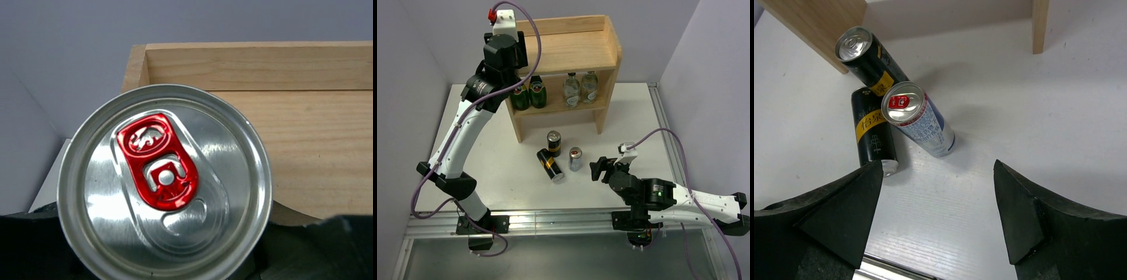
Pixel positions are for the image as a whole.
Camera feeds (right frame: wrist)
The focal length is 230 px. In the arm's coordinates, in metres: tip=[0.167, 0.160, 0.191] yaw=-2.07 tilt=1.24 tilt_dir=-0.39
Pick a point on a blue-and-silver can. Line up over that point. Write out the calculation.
Blue-and-silver can: pixel (923, 128)
Where the gripper would land: (984, 196)
Error right in the image ≈ -0.049 m
Error up in the image ≈ 0.067 m
Image right, in the arm's axes = (cos(yaw), sin(yaw)) = (cos(-2.07), sin(-2.07)) = (-0.479, -0.878)
Image up, in the arm's axes = (-sin(yaw), cos(yaw)) = (0.878, -0.479)
Move = error right × image right + error up × image up = -0.049 × (-0.479, -0.878) + 0.067 × (0.878, -0.479) = (0.082, 0.011) m
New position = tip + move = (0.167, 0.160) + (0.082, 0.011) = (0.249, 0.171) m
Length of the move = √(0.082² + 0.011²) = 0.083 m
Already lined up (within 0.02 m)? 0.083 ≥ 0.02, so no
